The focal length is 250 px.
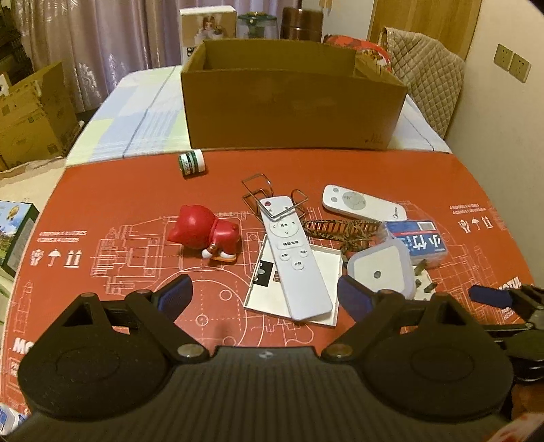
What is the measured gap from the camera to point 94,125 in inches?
16.44

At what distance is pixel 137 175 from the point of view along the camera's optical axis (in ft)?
1.096

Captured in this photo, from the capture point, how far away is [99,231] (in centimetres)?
26.8

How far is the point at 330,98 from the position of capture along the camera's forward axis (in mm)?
319

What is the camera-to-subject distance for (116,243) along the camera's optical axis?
0.259 m

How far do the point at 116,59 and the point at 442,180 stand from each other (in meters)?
1.710

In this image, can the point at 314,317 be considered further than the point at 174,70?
No

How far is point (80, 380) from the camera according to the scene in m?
0.039

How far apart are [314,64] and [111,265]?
0.514 m

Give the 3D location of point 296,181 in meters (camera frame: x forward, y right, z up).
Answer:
(0.342, 0.042, 0.047)

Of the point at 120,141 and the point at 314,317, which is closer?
the point at 314,317

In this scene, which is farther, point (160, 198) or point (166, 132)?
point (166, 132)

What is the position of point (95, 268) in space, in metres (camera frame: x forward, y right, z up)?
(0.235, -0.192, -0.059)

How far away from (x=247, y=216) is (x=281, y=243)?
0.217 feet

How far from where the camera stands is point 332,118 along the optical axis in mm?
348

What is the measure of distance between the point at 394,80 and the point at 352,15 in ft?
1.964

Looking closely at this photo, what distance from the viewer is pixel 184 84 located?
0.929 feet

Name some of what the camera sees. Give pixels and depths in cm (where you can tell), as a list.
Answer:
- small green-banded jar (192, 163): 32.3 cm
- flat white plate (326, 272)
- open cardboard box (292, 109): 33.0 cm
- square white container (381, 269): 20.9 cm
- shorter white remote (360, 204): 30.0 cm
- long white remote (292, 258): 24.1 cm
